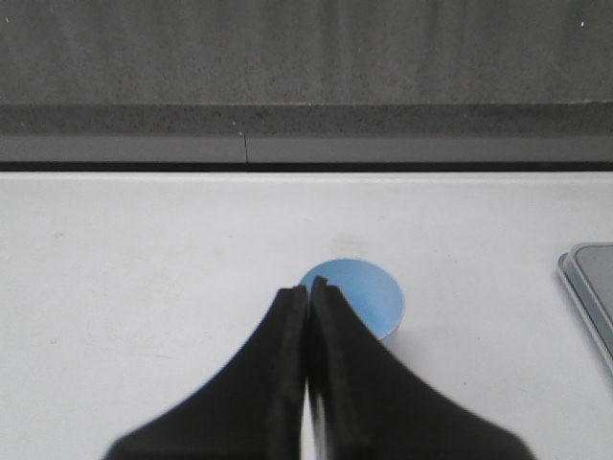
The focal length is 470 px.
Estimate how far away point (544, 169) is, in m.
0.565
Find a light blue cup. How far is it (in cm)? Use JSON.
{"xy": [374, 292], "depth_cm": 35.3}
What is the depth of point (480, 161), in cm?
55.9
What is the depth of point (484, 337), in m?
0.391
